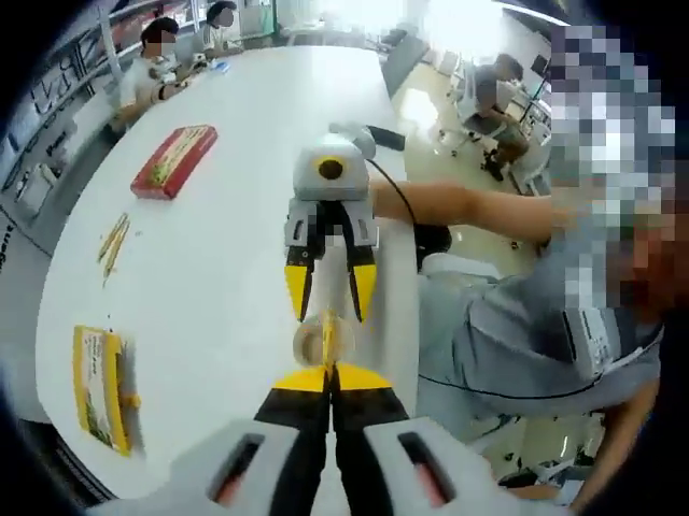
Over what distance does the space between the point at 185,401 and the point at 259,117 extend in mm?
739

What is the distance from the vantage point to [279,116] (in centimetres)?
57.0

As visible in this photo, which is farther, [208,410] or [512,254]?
[512,254]

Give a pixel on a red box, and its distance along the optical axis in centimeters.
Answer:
(172, 161), 40.8 centimeters

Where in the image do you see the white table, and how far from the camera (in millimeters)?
[215, 247], 372 millimeters

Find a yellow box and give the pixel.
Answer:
(98, 387)

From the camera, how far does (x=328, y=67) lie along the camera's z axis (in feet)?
2.735

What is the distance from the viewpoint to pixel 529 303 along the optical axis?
1.062 ft

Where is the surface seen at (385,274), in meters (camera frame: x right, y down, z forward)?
(0.078, 0.022, 0.377)

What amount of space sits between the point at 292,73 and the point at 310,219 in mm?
995

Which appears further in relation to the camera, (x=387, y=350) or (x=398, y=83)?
(x=398, y=83)

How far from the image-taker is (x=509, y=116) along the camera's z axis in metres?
1.171

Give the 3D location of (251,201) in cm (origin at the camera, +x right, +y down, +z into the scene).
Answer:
(-17.7, -12.0, 42.2)

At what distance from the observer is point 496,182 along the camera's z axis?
1.719 meters

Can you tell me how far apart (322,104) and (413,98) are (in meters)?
2.585

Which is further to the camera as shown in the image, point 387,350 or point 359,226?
point 387,350

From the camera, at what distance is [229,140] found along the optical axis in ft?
1.674

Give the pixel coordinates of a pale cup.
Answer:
[312, 344]

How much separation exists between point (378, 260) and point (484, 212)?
0.240 metres

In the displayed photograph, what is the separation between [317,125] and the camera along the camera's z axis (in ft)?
1.818

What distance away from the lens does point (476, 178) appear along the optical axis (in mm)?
1686
